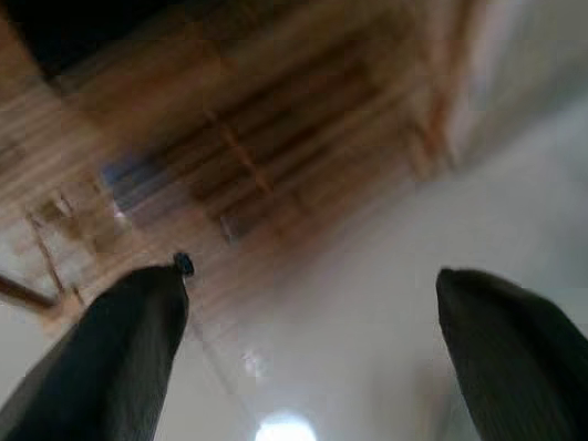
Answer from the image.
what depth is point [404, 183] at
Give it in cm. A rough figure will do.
Depth: 83 cm.
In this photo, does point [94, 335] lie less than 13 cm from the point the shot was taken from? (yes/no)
yes
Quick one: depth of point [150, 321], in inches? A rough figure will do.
I'd say 3 in.
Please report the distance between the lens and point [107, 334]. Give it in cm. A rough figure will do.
Approximately 6 cm.
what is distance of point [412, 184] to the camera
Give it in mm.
Approximately 830 mm.
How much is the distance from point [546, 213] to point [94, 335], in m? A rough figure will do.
About 0.92 m, straight-line.
